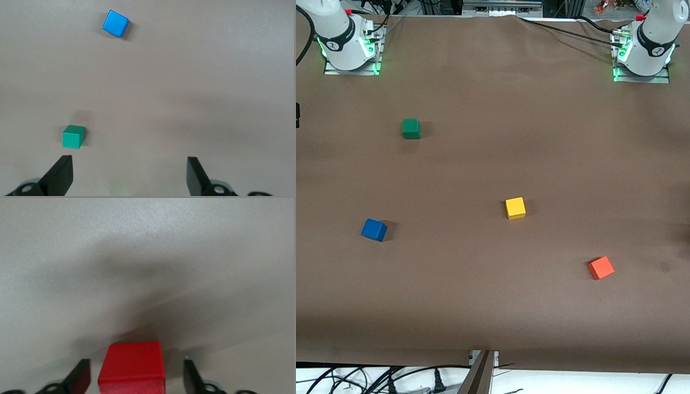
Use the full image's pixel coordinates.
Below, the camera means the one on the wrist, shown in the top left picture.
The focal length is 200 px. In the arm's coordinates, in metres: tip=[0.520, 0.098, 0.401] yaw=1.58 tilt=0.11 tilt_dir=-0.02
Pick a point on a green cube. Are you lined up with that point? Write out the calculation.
Green cube: pixel (73, 137)
Spot straight below the gripper: (140, 78)
Offset right in the image ≈ -0.190 m
Offset up in the image ≈ -0.160 m
Image right, in the arm's axes = (cos(yaw), sin(yaw)) = (cos(1.58), sin(1.58)) = (-0.009, 1.000)
Image up, in the arm's axes = (-sin(yaw), cos(yaw)) = (-1.000, -0.009)
Move = offset right · image right + offset up · image up = -0.190 · (-0.009, 1.000) + (-0.160) · (-1.000, -0.009) = (0.162, -0.189) m
Goal = tip + move = (0.520, 0.098) + (0.162, -0.189) = (0.682, -0.091) m
Distance to move = √(0.162² + (-0.189)²) = 0.249 m
Lined up (within 0.02 m)? 0.249 ≥ 0.02, so no
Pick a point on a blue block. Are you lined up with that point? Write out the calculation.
Blue block: pixel (115, 24)
Spot straight below the gripper: (140, 78)
Offset right in the image ≈ -0.056 m
Offset up in the image ≈ 0.146 m
Image right, in the arm's axes = (cos(yaw), sin(yaw)) = (cos(1.58), sin(1.58)) = (-0.009, 1.000)
Image up, in the arm's axes = (-sin(yaw), cos(yaw)) = (-1.000, -0.009)
Move = offset right · image right + offset up · image up = -0.056 · (-0.009, 1.000) + 0.146 · (-1.000, -0.009) = (-0.145, -0.057) m
Goal = tip + move = (0.520, 0.098) + (-0.145, -0.057) = (0.375, 0.041) m
Distance to move = √((-0.145)² + (-0.057)²) = 0.156 m
Lined up (within 0.02 m)? 0.156 ≥ 0.02, so no
